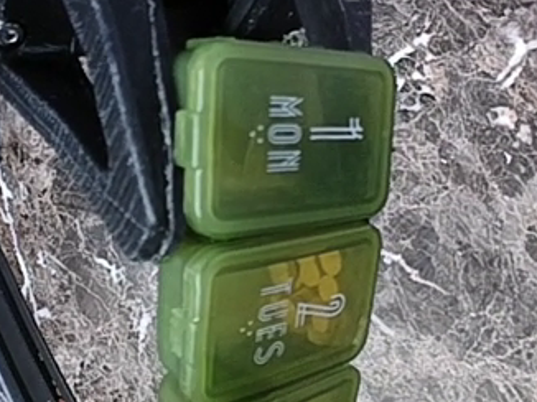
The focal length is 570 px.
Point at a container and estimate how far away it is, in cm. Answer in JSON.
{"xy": [259, 313], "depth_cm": 8.5}
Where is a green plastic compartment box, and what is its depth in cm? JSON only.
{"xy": [285, 126], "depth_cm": 8.4}
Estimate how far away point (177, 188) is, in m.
0.081
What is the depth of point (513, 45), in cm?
28.4
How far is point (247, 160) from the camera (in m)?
0.080
